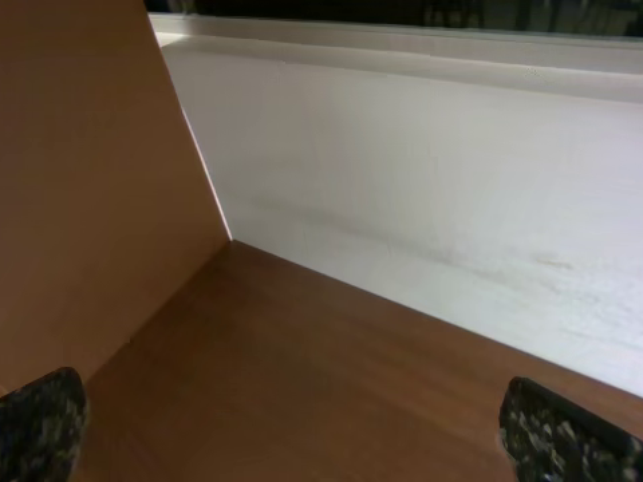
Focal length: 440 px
depth from camera for the brown board seen at 20,188
49.4 centimetres
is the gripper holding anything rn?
No, nothing between the fingers
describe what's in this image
Two dark speckled gripper fingertips sit at the bottom edges over an empty brown surface, with a brown panel on the left and a white wall below a dark window-like area at the back.
How far does the camera sit from the white wall seen at 476,188?
47.4 centimetres
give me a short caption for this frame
Empty brown corner against a white wall
